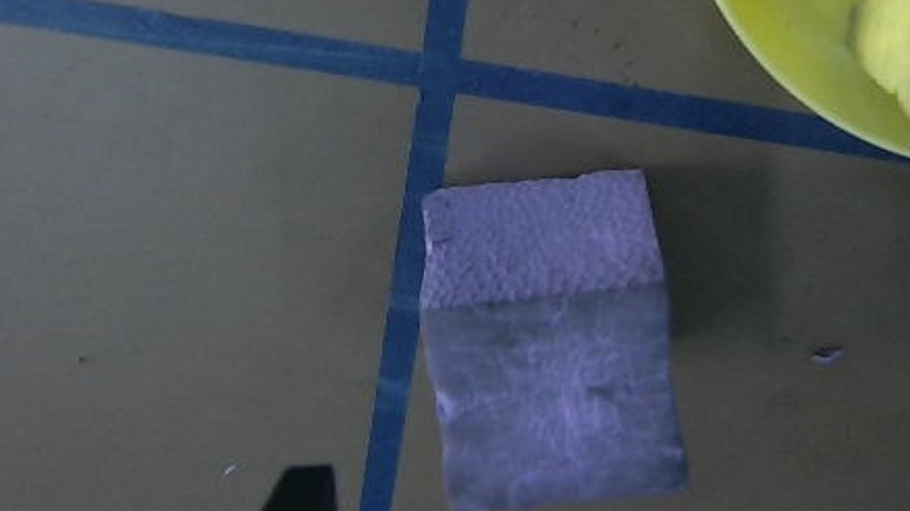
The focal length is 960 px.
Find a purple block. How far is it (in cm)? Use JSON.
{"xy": [549, 339], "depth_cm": 21.9}
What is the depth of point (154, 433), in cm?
29.8
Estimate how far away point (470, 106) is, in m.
0.26
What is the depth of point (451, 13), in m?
0.25
